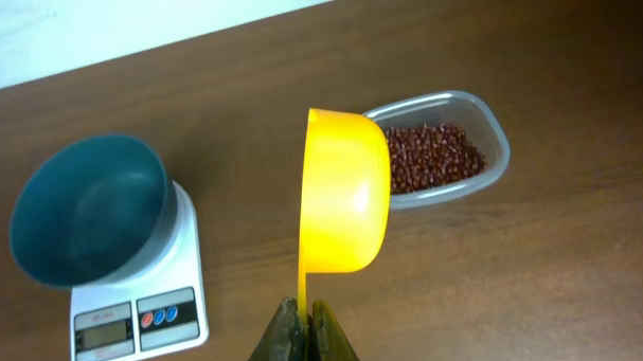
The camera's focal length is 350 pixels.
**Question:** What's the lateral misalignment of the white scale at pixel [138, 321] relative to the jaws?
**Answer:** left by 190 millimeters

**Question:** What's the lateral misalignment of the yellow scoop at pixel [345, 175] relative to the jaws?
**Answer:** right by 11 millimeters

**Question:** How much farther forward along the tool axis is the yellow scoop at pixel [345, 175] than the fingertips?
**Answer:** approximately 22 millimeters

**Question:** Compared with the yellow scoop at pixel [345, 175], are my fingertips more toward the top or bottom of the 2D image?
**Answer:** bottom

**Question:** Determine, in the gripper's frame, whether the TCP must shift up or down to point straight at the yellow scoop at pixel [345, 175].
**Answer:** up

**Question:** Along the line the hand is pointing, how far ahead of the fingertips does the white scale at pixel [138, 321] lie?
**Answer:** approximately 210 millimeters

